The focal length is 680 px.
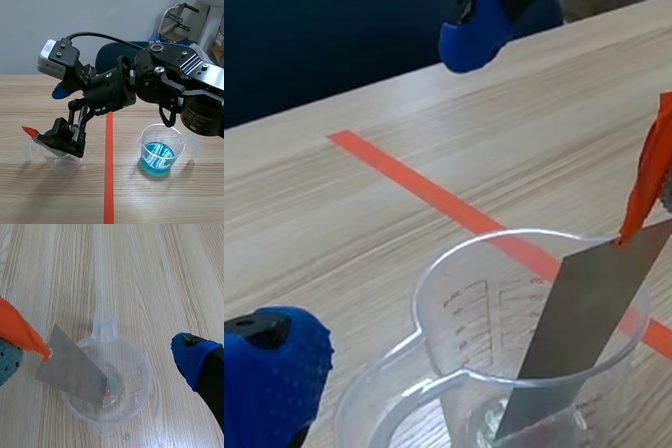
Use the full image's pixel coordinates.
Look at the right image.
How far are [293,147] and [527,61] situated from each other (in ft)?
0.884

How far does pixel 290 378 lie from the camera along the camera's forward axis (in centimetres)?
10.2

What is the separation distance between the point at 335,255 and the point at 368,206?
58 mm

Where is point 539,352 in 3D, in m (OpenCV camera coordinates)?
(0.033, 0.047, 0.245)

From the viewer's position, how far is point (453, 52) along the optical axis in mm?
248

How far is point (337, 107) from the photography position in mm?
624

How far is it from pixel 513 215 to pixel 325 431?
0.689ft

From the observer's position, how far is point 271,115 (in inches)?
24.09

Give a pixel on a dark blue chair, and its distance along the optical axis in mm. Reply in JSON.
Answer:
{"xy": [318, 28], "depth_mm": 707}

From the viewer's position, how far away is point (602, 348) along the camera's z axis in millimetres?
265

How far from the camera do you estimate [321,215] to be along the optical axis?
48.1cm

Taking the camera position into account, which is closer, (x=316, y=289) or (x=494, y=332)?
(x=494, y=332)

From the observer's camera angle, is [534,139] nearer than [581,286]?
No

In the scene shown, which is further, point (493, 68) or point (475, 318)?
point (493, 68)

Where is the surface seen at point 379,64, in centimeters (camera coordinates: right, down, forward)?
(-6.9, -16.3, 74.6)

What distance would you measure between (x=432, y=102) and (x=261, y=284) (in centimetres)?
27.0

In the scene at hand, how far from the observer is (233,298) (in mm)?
412

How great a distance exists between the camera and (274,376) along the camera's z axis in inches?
3.89
